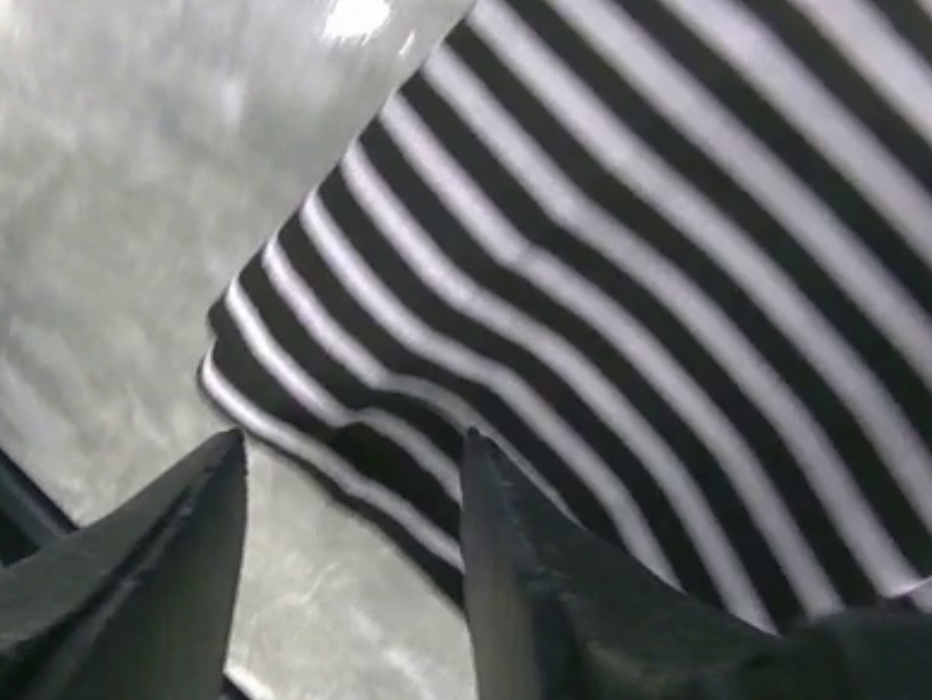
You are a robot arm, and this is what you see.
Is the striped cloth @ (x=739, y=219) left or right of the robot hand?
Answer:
right
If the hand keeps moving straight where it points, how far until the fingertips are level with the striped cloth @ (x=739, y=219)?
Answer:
20 mm
